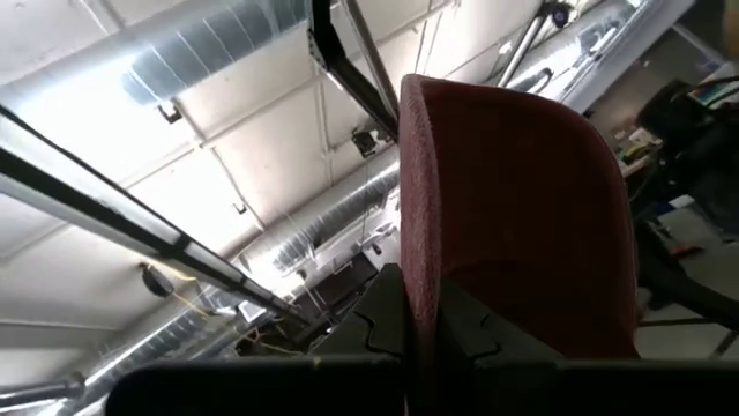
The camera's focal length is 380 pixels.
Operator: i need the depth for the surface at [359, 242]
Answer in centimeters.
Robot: 593.3 cm
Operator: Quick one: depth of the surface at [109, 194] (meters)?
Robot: 1.423 m
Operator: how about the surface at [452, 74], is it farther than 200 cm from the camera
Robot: Yep
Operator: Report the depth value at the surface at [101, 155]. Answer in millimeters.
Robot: 2362 mm
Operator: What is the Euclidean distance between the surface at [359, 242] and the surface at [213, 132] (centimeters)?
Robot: 338.6 cm
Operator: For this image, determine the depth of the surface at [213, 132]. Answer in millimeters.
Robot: 2903 mm
